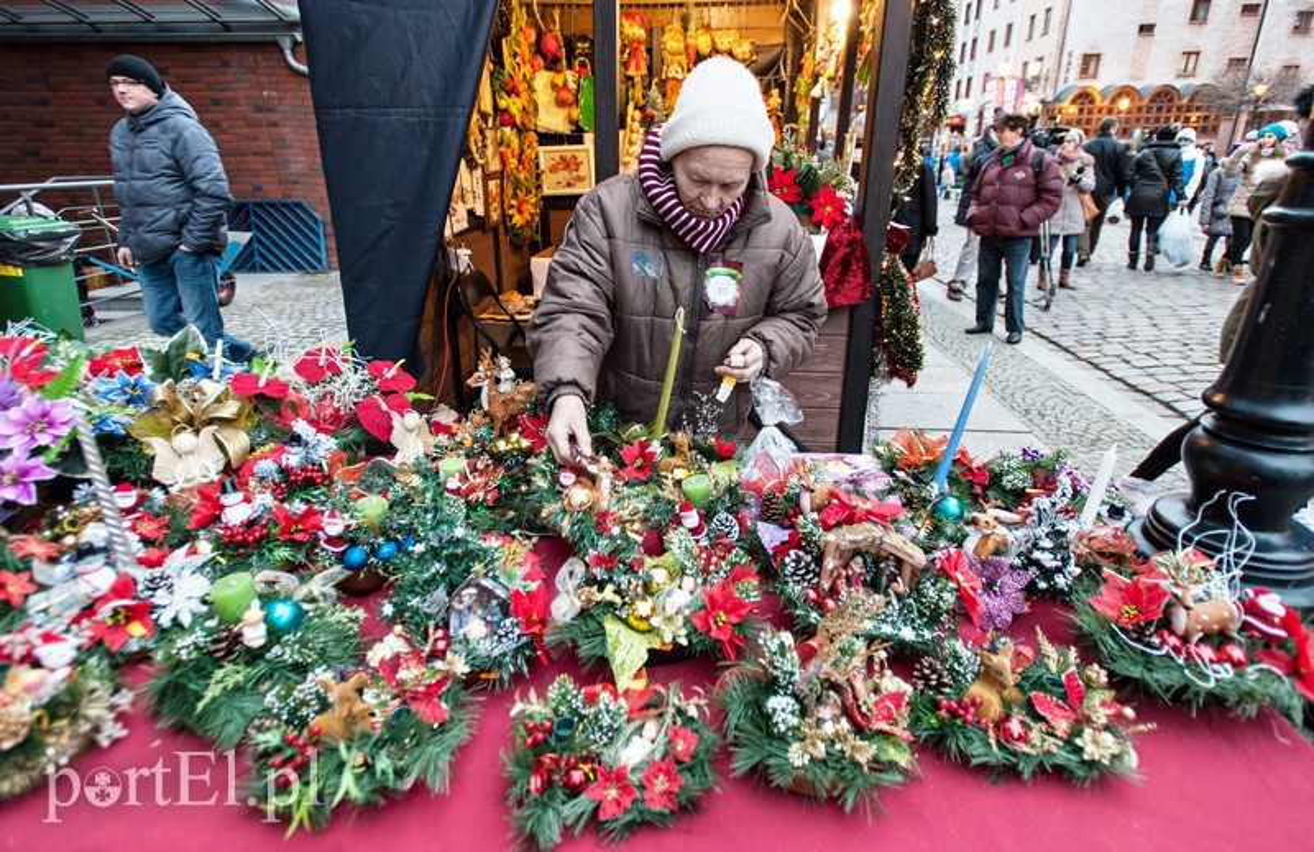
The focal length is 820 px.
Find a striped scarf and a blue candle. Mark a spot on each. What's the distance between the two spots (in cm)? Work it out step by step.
Striped scarf: at (670, 201), depth ≈ 153.9 cm
Blue candle: at (961, 422), depth ≈ 115.7 cm
Gap in the image plane ≈ 58.3 cm
Depth gap = 153.9 − 115.7 = 38.2 cm
Distance = √(gap in the image plane² + depth gap²) = √(58.3² + 38.2²) = 69.7 cm
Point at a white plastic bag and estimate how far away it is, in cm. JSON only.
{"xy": [769, 434], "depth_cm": 139.1}
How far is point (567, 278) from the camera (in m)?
1.564
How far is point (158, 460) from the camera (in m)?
1.248
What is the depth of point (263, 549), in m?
1.134
